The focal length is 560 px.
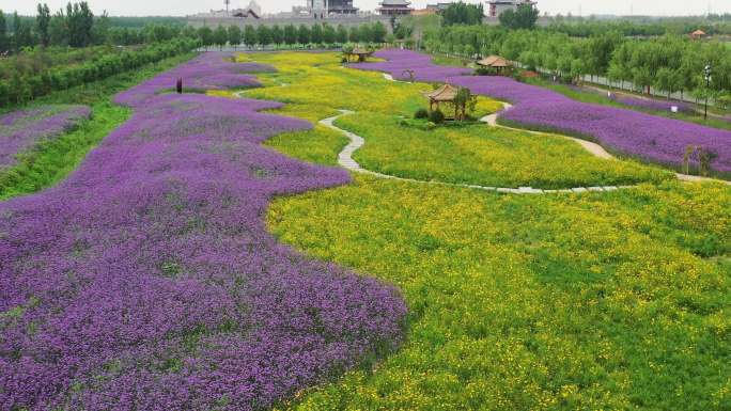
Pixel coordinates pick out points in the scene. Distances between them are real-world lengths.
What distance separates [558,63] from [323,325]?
68059mm

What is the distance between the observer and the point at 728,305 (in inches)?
605

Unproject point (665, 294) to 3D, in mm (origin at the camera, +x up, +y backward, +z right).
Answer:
(-2529, -16016, 8547)

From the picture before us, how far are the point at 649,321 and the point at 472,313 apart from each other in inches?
177

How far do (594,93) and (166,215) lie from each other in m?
53.8

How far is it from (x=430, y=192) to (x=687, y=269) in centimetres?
1140

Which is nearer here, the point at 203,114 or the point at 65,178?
the point at 65,178

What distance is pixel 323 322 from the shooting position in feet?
46.1

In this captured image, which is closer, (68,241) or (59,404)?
(59,404)

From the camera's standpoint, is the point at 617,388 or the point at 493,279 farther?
the point at 493,279

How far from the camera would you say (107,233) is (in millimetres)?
20062

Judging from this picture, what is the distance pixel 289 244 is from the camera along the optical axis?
19.7 m

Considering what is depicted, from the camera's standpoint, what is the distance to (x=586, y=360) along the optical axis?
12938 mm

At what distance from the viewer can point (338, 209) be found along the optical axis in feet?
78.1

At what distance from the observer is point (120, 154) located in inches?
1280

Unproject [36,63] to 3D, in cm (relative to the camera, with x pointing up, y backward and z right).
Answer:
(1816, -7175, -4198)

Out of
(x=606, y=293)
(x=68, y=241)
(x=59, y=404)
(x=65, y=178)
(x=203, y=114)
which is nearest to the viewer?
(x=59, y=404)

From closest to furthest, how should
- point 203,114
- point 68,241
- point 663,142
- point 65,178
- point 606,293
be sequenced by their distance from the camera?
point 606,293 < point 68,241 < point 65,178 < point 663,142 < point 203,114

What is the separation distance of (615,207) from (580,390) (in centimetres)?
1350

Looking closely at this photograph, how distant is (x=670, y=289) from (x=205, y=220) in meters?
15.8

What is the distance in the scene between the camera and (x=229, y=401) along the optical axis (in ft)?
36.7

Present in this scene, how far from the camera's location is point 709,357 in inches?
510

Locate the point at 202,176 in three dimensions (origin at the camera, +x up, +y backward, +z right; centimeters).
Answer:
(133, -2588, -751)
